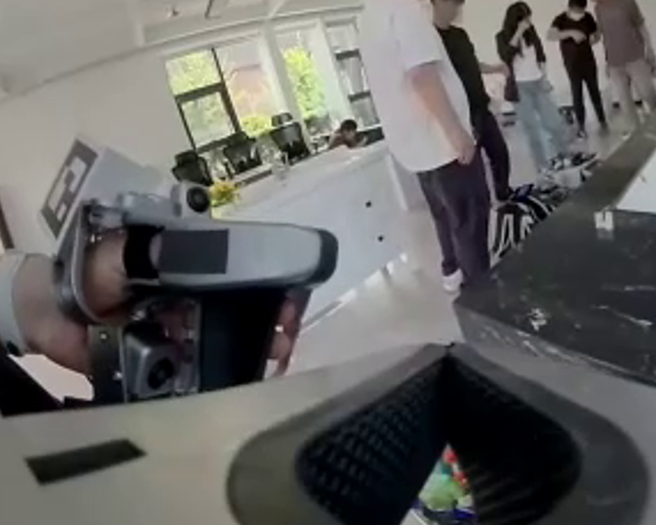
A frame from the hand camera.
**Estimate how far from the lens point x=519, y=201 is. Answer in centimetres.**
149.7 cm

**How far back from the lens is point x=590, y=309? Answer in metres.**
0.299 m

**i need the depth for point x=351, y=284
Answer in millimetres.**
1959 mm

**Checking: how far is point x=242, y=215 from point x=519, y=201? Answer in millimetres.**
1304 mm

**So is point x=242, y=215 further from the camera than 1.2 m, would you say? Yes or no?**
Yes

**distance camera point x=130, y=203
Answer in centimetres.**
19.1 cm

